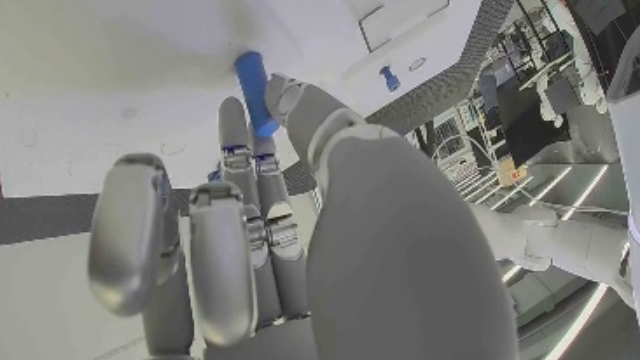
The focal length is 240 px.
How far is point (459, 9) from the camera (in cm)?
18.2
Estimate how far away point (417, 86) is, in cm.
32.6
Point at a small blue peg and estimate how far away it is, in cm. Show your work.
Position in the image: (254, 93)
Edges: (245, 52), (268, 134)
Apparent span = √((268 - 245)² + (134 - 52)²) = 85 px
Actual span ≈ 4.4 cm
Distance = focal length · actual span / apparent span = 240 · 4.4 / 85 = 12.4 cm
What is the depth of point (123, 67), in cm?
9.4
